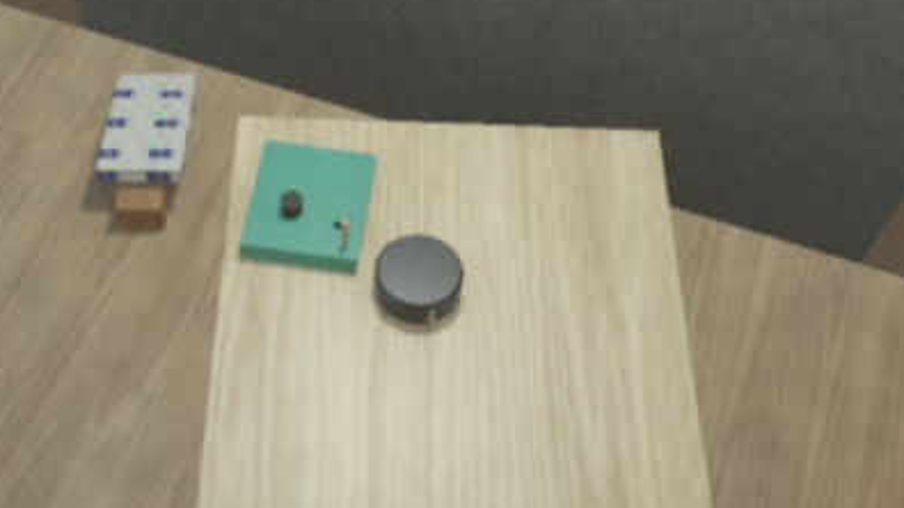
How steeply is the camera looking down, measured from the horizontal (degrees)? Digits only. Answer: 56
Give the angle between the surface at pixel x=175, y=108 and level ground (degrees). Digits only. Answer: 15
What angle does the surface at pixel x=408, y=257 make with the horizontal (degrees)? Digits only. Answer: 0
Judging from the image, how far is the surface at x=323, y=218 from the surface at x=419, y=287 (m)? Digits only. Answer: 0.12
